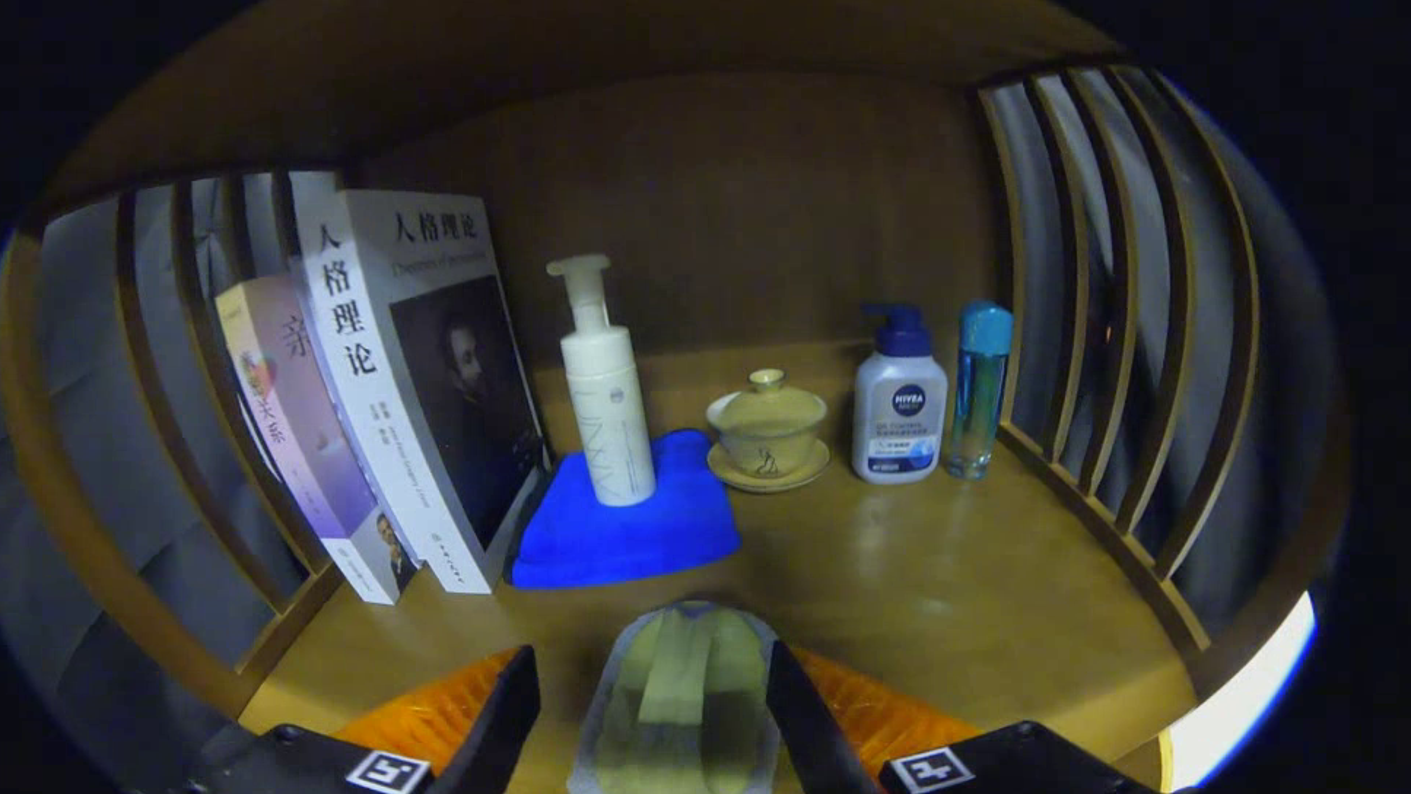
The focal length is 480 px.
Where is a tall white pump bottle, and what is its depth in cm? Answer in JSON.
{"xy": [607, 399], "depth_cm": 27.7}
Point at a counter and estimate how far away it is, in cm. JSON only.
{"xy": [956, 581], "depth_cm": 21.6}
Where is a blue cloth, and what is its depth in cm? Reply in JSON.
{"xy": [628, 530], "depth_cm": 27.1}
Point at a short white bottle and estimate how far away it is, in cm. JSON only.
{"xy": [898, 399], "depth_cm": 27.0}
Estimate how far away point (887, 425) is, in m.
0.281
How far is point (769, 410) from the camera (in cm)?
29.8
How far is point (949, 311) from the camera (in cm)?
30.6
